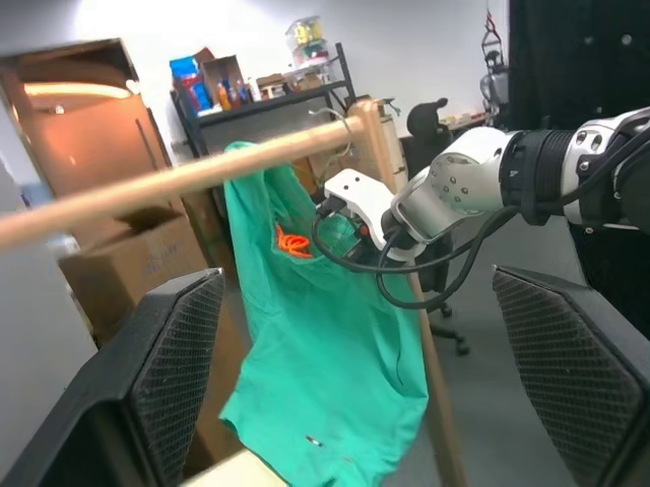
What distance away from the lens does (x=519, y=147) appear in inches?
10.85

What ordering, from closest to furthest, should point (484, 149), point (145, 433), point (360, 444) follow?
1. point (145, 433)
2. point (484, 149)
3. point (360, 444)

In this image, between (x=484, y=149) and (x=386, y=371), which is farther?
(x=386, y=371)

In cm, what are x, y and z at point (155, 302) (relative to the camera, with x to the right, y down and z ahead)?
(-3.4, 1.2, 8.0)

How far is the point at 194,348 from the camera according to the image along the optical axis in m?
0.083

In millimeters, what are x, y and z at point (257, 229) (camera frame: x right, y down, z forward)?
(-82, -19, 482)

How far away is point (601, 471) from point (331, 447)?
1.289 feet

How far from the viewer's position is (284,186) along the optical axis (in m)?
0.461

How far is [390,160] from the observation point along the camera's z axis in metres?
0.475

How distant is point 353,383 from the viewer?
1.552 feet

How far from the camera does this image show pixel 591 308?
7.4cm

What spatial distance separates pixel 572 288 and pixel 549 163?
0.690 ft

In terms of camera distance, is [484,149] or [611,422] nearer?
[611,422]

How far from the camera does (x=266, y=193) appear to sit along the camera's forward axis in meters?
0.462

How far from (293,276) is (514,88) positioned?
0.542m

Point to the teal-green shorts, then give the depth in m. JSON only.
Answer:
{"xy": [325, 345], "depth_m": 0.495}

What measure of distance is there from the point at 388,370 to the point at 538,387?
1.318ft

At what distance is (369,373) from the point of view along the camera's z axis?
477 mm
